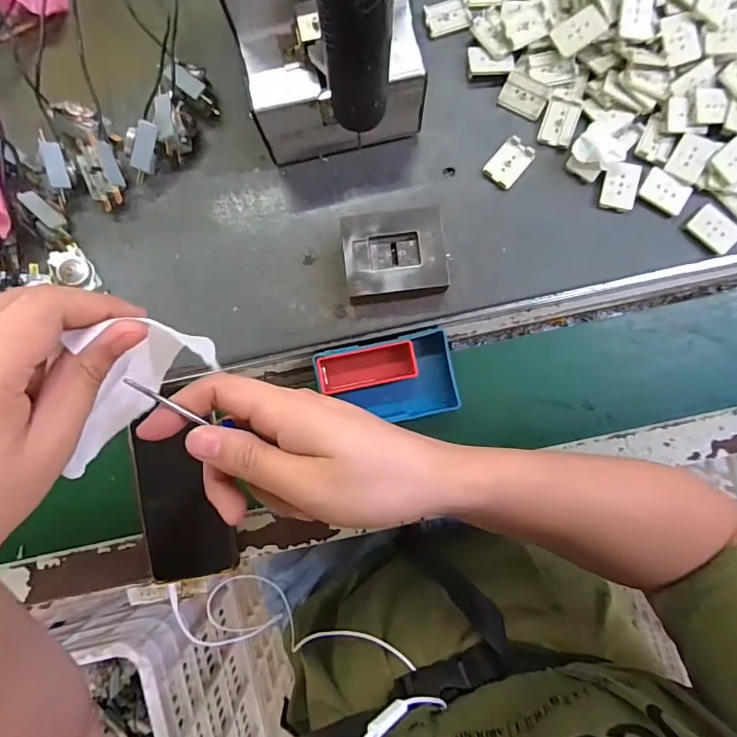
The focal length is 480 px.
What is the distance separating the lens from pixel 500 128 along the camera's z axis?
0.405 meters

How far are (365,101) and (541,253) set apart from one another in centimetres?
20.7

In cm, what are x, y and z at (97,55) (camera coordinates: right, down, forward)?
(-22.8, -26.4, 40.7)

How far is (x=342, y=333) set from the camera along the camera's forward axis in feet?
1.326

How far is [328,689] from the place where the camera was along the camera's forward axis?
0.427 meters

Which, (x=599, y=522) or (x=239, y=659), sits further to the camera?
(x=239, y=659)

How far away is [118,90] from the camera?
417mm

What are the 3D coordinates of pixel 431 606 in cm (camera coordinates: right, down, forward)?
(5.1, 19.3, 39.2)

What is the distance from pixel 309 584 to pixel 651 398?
0.391 metres

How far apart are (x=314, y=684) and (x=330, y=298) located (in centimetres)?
35.5

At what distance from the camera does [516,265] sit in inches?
15.93

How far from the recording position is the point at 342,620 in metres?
0.459

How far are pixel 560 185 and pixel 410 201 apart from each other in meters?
0.127

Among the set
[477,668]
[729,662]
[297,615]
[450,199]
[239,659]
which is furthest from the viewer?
[239,659]

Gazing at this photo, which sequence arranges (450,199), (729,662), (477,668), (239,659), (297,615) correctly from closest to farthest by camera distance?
1. (729,662)
2. (477,668)
3. (450,199)
4. (297,615)
5. (239,659)

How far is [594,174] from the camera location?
0.397 metres

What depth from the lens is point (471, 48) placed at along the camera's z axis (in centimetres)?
41.1

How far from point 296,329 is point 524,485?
230mm

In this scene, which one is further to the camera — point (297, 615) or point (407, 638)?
point (297, 615)

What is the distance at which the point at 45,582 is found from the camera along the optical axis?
0.418m

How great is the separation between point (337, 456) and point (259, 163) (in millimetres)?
304

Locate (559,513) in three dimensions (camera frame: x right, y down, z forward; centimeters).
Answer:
(10.3, 7.8, 26.0)

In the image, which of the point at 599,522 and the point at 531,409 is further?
the point at 531,409
